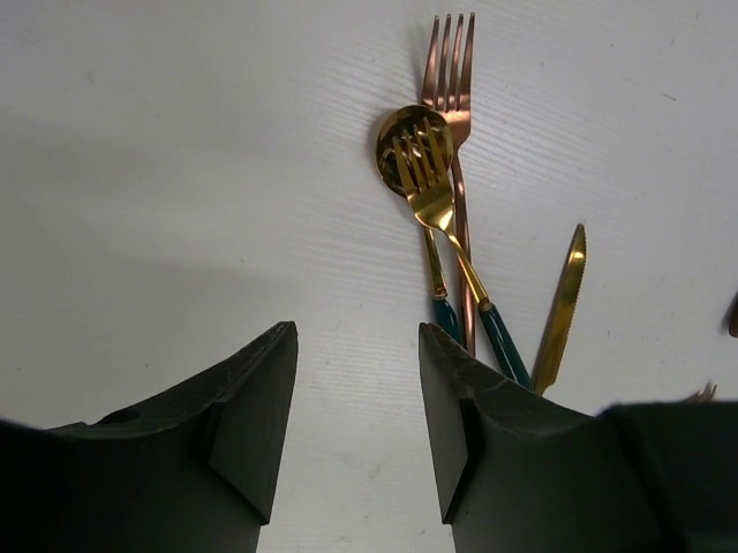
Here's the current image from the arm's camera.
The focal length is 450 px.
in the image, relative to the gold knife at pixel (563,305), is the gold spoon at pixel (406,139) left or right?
left

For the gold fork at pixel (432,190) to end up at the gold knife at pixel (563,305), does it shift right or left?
right

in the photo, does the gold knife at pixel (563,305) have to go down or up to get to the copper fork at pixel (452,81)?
up

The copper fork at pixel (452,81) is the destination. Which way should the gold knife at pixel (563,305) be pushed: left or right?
left

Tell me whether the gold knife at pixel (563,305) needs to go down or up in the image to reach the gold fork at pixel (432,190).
up

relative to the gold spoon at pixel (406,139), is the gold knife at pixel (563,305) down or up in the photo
down

